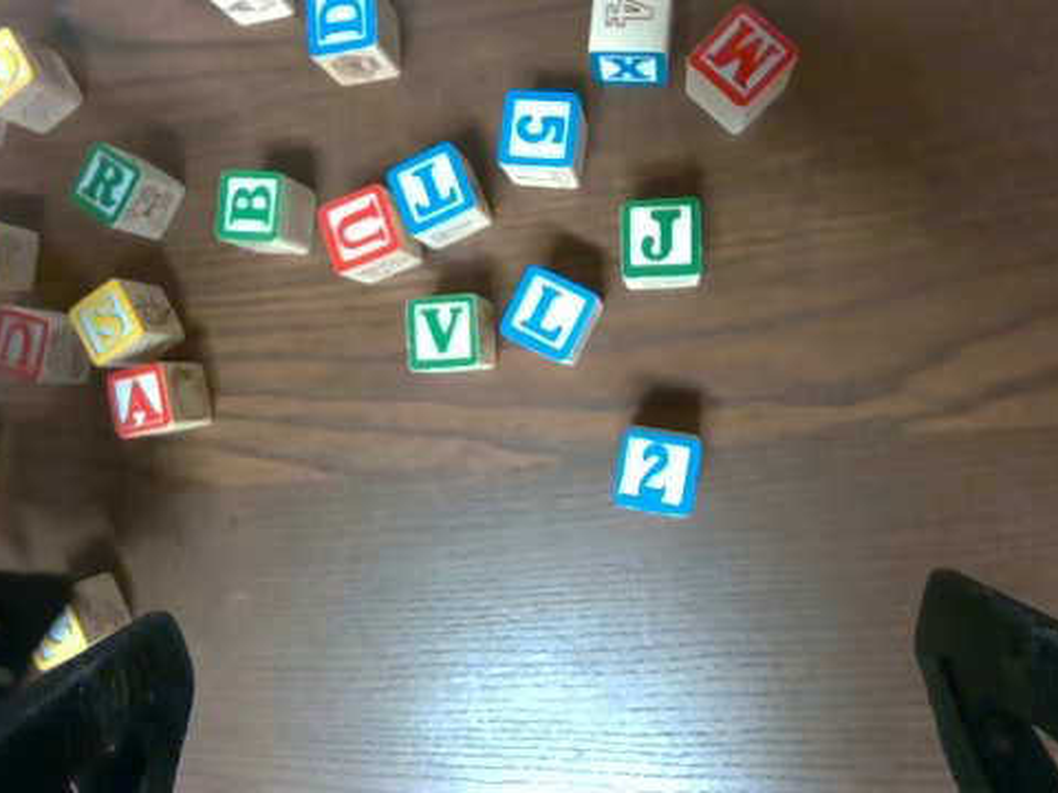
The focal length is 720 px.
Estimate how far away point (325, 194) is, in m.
0.332
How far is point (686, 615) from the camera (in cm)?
30.2
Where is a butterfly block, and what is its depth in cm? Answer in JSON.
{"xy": [128, 194], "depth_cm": 31.8}
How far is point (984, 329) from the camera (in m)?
0.280
